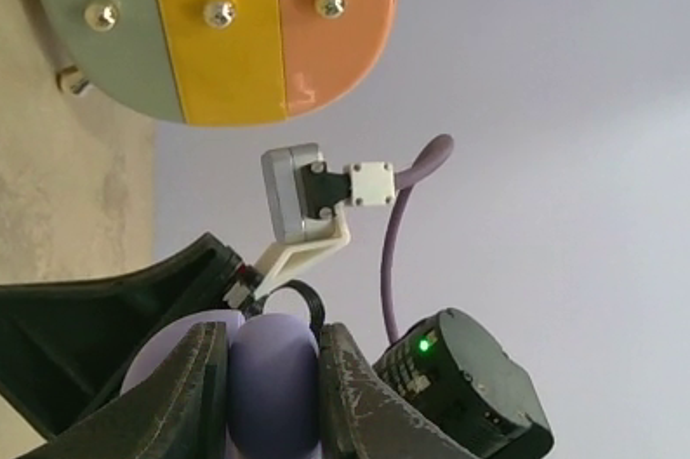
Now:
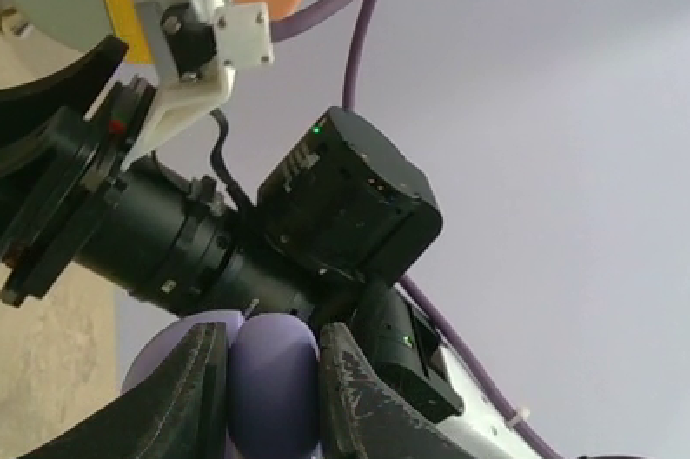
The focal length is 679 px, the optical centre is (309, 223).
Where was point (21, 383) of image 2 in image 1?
hidden
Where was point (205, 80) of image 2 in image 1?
moved
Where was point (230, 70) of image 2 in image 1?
moved
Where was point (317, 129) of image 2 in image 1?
moved
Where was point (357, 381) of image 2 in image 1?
on the gripper
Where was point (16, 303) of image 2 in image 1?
hidden
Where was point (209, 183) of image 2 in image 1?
moved
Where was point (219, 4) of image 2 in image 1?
moved
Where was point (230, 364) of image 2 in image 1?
on the gripper
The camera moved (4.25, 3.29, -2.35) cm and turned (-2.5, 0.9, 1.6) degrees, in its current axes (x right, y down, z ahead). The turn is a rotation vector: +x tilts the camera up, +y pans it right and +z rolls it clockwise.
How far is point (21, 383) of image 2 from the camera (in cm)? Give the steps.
Same point in image 1: hidden, so can't triangulate
Estimated depth: about 54.3 cm
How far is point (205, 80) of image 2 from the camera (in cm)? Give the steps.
Same point in image 1: it moved, so can't triangulate
Estimated depth: about 24.2 cm
